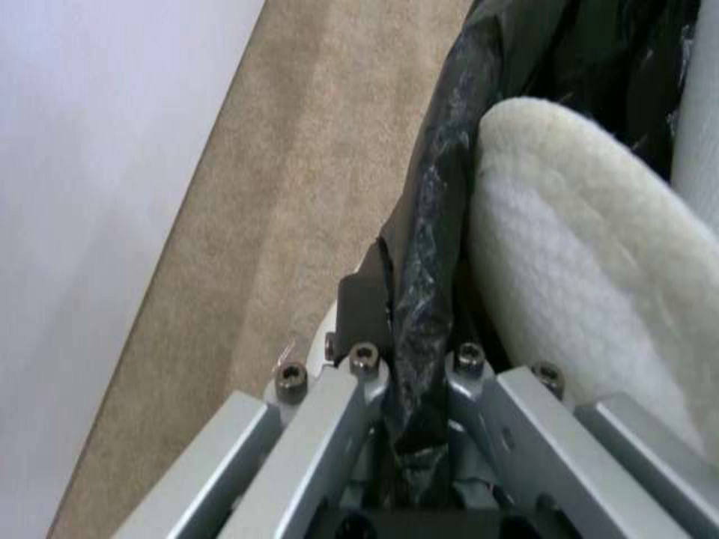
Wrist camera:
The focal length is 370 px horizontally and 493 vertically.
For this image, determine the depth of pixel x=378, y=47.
Roughly 77.7 cm.
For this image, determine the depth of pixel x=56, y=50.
Roughly 31.3 cm.
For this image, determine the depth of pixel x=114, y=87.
Roughly 39.2 cm.
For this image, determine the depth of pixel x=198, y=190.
Roughly 59.6 cm.
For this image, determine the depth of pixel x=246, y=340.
Roughly 51.6 cm.
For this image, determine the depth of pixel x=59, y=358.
Roughly 38.6 cm.
